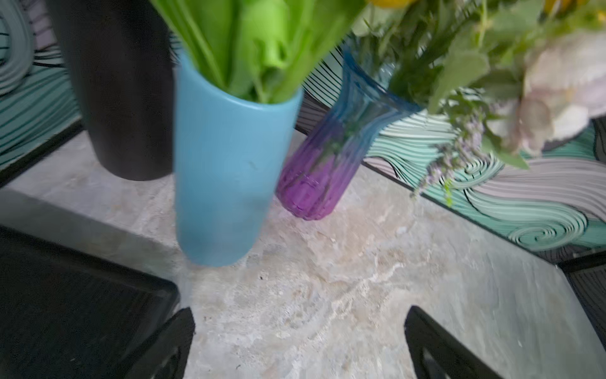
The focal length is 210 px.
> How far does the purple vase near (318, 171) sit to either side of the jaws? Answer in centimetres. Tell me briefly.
Close to 2.7 cm to the right.
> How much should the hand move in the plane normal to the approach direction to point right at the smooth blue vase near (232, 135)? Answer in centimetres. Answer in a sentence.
Move 3.7 cm to the left and 6.2 cm up.
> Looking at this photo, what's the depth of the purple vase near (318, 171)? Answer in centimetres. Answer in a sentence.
The depth is 29.4 cm.
